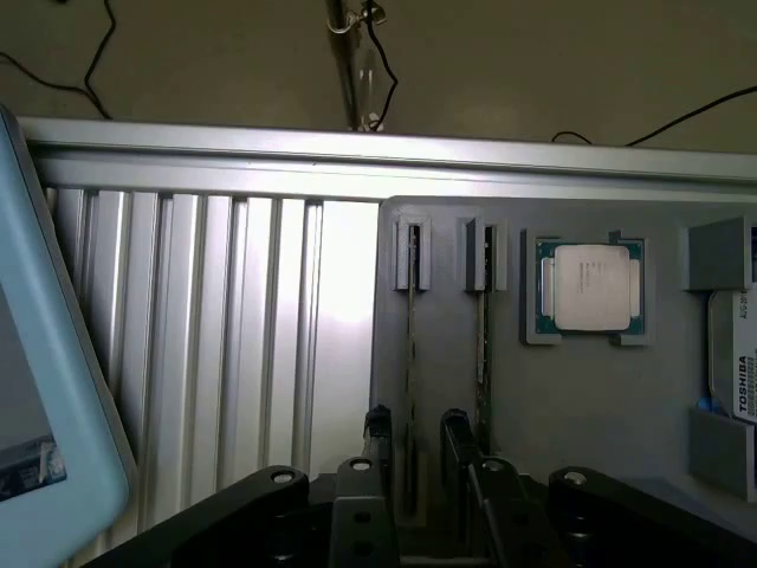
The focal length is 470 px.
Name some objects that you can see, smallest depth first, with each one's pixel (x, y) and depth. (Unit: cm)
- light blue monitor: [68, 466], 20.3 cm
- gray plastic tray: [622, 413], 23.7 cm

